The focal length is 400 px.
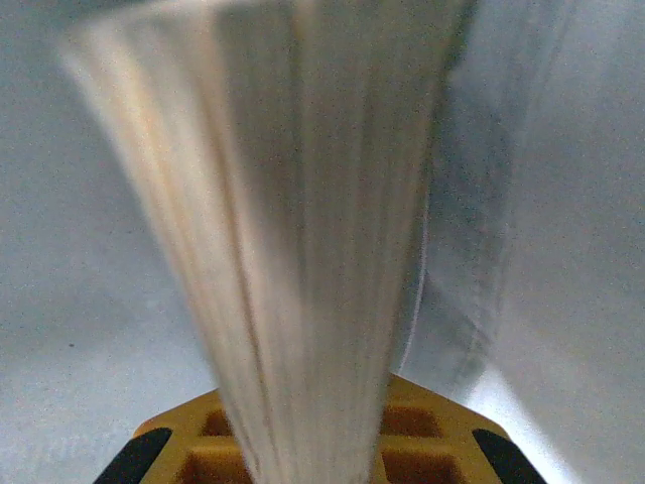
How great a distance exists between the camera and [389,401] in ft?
0.24

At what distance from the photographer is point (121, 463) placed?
5.5 centimetres

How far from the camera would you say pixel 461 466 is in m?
0.06

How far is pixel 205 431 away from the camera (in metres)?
0.06

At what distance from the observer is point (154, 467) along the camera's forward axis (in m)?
0.05

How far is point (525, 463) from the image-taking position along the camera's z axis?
54mm

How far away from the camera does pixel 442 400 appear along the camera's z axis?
7.2 cm

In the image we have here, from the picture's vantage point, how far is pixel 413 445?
2.33 inches

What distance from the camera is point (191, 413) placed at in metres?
0.07
